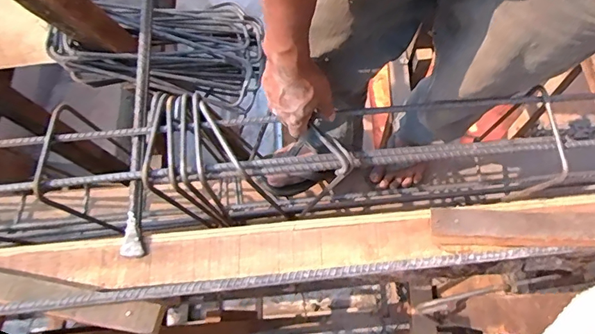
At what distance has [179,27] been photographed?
0.929m

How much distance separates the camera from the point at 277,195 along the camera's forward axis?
92.7 centimetres

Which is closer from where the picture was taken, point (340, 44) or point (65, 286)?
point (340, 44)

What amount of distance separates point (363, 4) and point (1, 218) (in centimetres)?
102.0

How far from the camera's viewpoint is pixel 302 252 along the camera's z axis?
0.627m

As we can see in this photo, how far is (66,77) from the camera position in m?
2.544

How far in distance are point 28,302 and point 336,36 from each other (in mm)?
504

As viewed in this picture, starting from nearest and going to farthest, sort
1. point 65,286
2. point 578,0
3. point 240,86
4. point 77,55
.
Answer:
point 578,0
point 65,286
point 77,55
point 240,86

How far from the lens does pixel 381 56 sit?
1.987ft

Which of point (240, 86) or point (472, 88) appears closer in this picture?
point (472, 88)

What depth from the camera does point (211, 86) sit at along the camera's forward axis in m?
0.932

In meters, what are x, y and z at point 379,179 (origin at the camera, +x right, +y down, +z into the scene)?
(0.190, 0.028, 1.020)

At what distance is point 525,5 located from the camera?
44.3cm

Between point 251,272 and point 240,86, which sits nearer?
point 251,272

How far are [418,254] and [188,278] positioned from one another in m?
0.310

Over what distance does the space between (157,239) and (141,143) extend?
0.142 m

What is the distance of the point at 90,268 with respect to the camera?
2.139ft

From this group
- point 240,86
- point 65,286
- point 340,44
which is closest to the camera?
point 340,44

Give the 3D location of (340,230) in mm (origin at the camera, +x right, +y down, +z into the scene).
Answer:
(62, 87, 631)

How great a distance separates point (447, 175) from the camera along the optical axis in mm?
1032

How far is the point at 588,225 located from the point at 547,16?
0.279 m

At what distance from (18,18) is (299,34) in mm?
880

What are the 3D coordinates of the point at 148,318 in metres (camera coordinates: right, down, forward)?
(-0.181, 0.186, 0.597)
